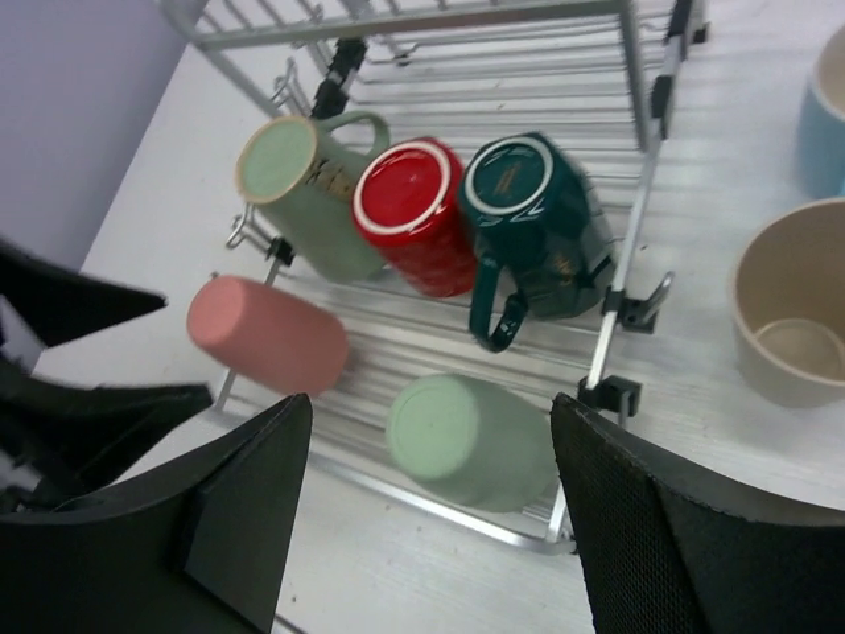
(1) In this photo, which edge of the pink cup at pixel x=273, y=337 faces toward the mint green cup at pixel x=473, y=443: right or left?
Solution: right
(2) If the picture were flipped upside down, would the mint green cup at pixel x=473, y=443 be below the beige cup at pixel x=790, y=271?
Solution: no
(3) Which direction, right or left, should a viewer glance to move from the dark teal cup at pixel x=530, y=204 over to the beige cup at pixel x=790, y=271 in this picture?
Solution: right
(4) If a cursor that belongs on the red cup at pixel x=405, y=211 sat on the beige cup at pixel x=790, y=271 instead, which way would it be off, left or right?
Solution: right
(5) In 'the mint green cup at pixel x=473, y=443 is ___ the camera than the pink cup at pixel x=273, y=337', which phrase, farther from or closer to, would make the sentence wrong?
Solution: farther from
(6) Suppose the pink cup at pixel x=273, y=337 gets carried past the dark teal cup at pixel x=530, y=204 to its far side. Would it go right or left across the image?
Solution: right
